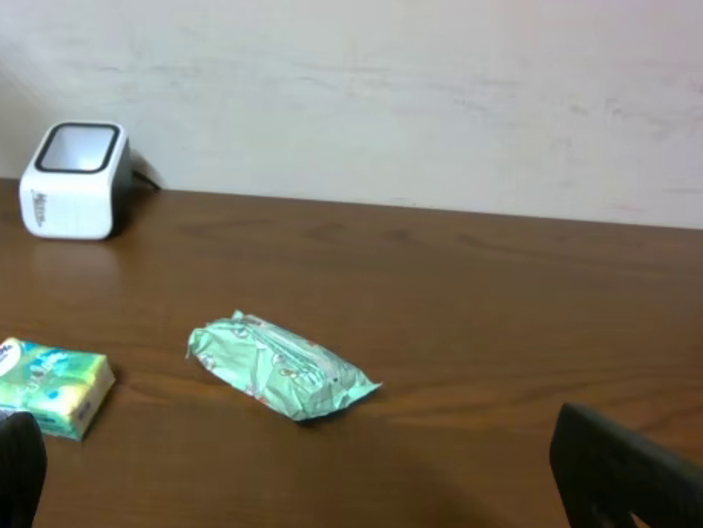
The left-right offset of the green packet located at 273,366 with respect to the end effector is 1 centimetre left.
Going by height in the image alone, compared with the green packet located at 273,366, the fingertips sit lower.
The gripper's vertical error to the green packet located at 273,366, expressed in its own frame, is 11 centimetres down.
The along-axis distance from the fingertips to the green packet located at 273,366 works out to 18 centimetres.
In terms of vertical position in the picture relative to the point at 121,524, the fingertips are further up.
